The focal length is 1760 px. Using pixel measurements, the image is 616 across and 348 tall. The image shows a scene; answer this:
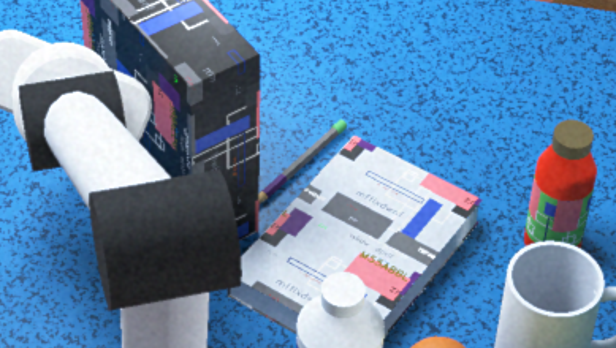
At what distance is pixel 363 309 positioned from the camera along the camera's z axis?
1.22 metres

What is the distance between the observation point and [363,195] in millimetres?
1412

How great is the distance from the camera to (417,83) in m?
1.54

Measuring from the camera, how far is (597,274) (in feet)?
4.14

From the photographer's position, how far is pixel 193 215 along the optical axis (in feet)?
2.58

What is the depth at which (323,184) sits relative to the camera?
141.9 cm

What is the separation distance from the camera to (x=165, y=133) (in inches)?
52.35

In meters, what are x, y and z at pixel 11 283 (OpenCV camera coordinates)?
(-0.232, 0.086, 1.377)

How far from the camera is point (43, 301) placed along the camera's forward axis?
1.37 meters

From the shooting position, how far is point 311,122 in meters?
1.50
